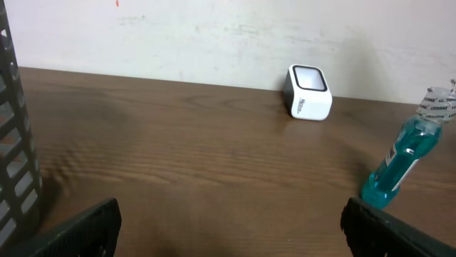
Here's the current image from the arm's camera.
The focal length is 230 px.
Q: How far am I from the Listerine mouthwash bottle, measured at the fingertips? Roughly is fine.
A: Around 28 centimetres to the Listerine mouthwash bottle.
